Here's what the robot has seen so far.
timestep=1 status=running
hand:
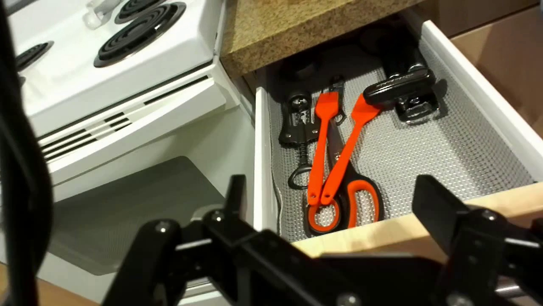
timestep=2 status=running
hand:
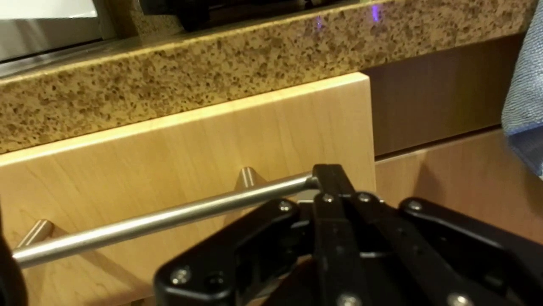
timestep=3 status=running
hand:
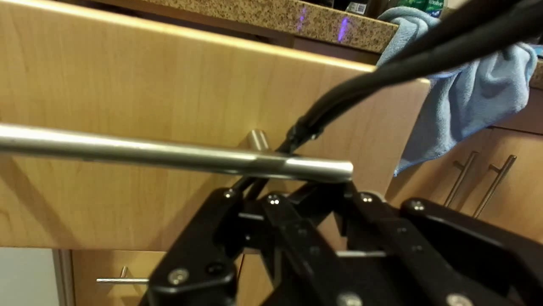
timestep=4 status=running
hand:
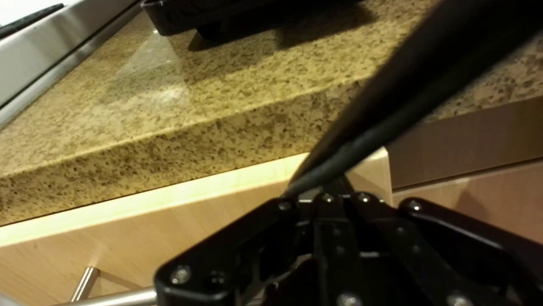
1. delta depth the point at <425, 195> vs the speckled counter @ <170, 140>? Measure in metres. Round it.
0.08 m
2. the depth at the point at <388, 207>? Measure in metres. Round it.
0.12 m
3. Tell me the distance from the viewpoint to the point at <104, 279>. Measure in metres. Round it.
0.23 m
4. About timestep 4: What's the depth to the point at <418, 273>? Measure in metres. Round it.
0.08 m
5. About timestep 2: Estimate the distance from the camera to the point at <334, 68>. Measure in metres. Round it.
0.20 m
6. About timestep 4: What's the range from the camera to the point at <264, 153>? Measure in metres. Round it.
0.18 m
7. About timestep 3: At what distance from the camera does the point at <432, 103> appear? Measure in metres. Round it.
0.48 m
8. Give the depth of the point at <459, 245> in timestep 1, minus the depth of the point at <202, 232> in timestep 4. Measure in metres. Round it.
-0.10 m
